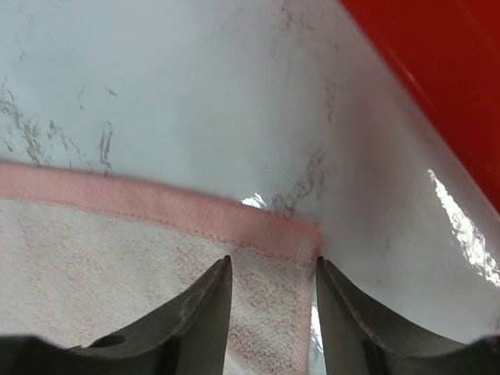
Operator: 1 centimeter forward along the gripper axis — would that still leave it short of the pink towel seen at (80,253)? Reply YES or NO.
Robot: YES
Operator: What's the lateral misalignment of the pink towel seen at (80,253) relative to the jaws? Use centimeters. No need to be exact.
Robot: left 9 centimeters
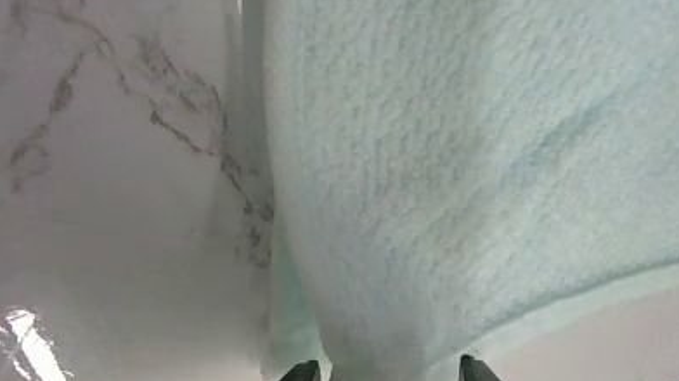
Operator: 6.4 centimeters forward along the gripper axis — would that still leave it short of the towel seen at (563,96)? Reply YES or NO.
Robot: NO
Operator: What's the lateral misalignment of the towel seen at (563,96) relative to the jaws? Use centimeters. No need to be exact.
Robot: right 4 centimeters
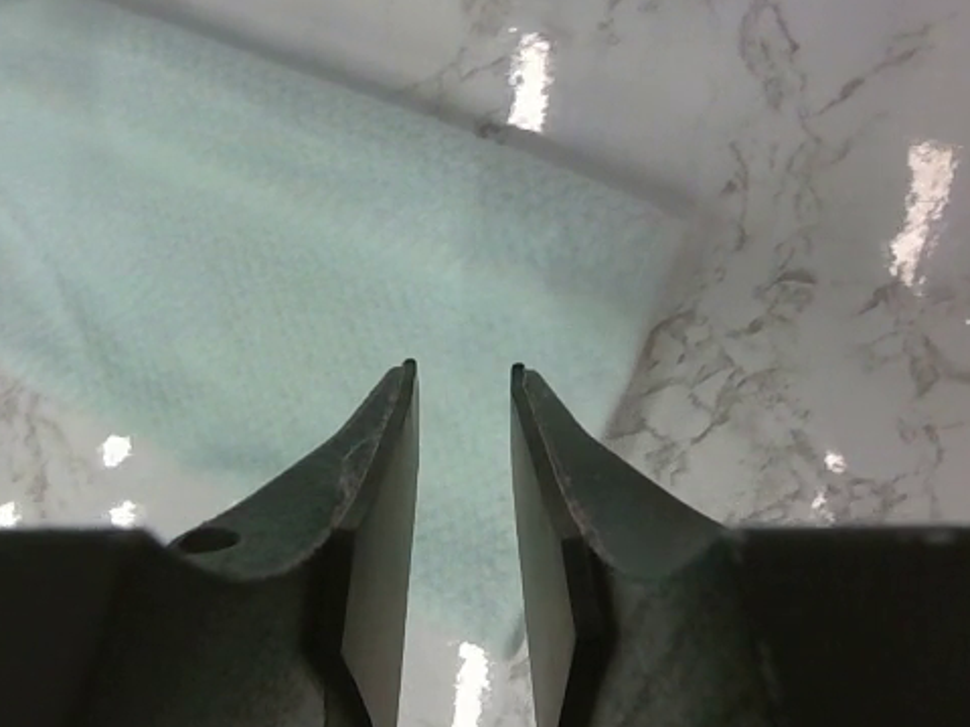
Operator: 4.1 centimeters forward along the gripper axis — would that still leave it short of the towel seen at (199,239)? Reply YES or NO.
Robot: YES
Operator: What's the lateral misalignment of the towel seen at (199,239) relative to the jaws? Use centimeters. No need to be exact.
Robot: left 8 centimeters
